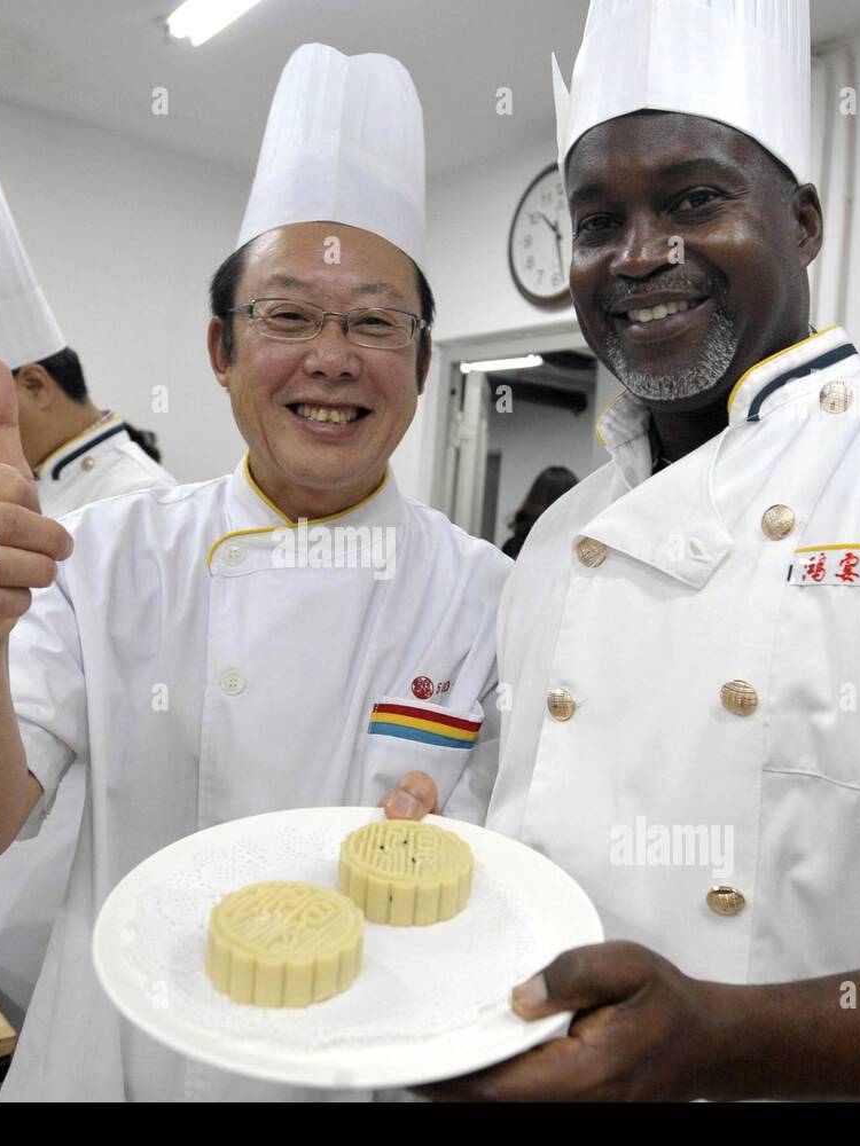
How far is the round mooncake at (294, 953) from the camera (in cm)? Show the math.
Edges: (206, 945), (363, 945)
Physical span ≈ 14.9 cm
Span in the image = 363 - 206 = 157 px
Focal length ≈ 860 px
Depth = focal length * physical span / span in the image = 860 * 14.9 / 157 = 81.6 cm
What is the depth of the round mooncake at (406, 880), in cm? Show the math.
Edges: (337, 873), (474, 873)
Physical span ≈ 15.1 cm
Span in the image = 474 - 337 = 137 px
Depth = focal length * physical span / span in the image = 860 * 15.1 / 137 = 94.8 cm
